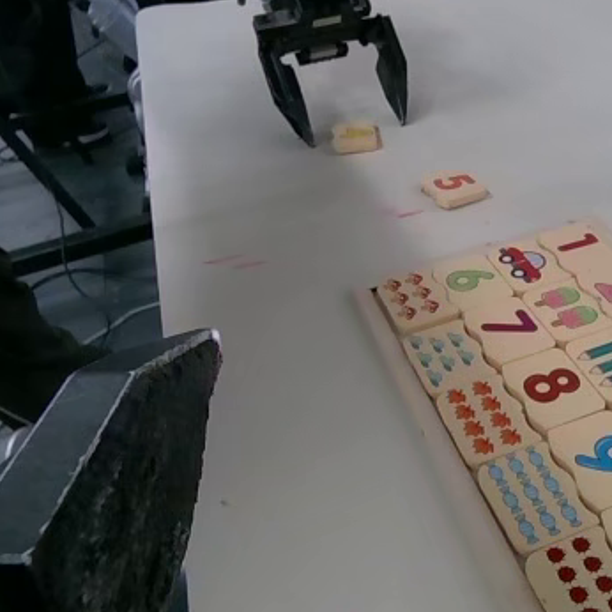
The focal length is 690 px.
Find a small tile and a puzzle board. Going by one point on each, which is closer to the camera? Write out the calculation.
Small tile: pixel (531, 496), depth ≈ 22.3 cm
Puzzle board: pixel (559, 400), depth ≈ 25.3 cm
Compare the depths: 22.3 < 25.3
Closer: small tile
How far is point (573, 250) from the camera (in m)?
0.32
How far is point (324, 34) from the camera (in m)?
0.45
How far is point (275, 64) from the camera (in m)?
0.45
